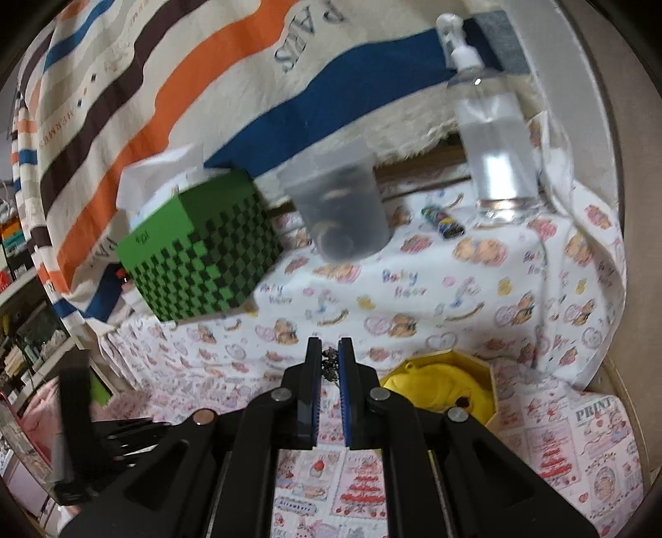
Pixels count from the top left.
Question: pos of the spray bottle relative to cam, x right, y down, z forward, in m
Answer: (0.145, -0.151, 0.159)

